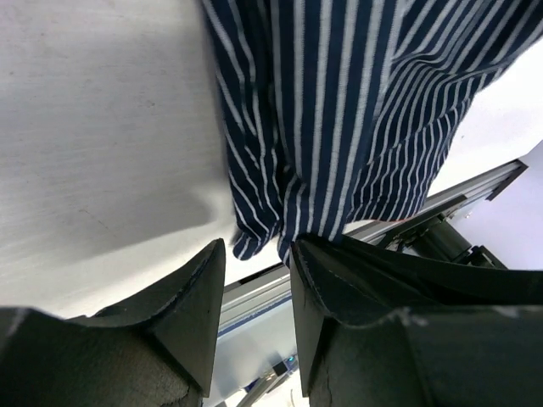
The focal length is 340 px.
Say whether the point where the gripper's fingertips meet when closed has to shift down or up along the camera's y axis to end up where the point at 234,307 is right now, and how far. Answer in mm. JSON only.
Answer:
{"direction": "down", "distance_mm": 69}

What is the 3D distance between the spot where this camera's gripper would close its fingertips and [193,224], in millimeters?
32

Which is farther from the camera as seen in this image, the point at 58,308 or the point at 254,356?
the point at 254,356

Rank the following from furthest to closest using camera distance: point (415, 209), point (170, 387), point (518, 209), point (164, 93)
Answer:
point (518, 209) > point (415, 209) > point (164, 93) > point (170, 387)

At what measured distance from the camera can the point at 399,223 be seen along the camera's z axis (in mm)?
395

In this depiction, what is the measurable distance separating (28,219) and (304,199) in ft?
0.33

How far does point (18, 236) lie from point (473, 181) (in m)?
0.55

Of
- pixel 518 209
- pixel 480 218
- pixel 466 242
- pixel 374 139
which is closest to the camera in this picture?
pixel 374 139

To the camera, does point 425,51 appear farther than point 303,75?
Yes

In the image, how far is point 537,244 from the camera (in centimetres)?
63.5

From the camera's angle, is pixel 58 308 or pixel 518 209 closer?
pixel 58 308

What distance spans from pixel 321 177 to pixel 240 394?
90.9cm

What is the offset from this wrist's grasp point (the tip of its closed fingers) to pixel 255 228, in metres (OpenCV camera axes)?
(-0.002, -0.006, 0.020)

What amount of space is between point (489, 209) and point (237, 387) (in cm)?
64.4

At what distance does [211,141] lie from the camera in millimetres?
120

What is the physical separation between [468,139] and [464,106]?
0.421ft

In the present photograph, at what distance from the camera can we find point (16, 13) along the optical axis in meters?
0.06

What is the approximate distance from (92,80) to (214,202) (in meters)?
0.08

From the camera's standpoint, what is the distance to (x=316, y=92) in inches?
4.04

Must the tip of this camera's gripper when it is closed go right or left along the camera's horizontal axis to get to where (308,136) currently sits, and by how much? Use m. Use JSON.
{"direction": "right", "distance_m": 0.018}

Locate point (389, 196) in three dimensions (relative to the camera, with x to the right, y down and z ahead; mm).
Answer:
(75, -7, 210)

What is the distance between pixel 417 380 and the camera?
0.099 ft

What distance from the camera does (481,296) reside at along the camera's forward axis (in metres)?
0.13

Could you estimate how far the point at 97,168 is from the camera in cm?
10.1

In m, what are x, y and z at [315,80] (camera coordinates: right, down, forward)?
(0.014, -0.038, 0.099)

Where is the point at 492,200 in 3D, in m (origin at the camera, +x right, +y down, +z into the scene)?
(0.459, -0.014, 0.680)

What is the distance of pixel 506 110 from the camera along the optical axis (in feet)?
0.98
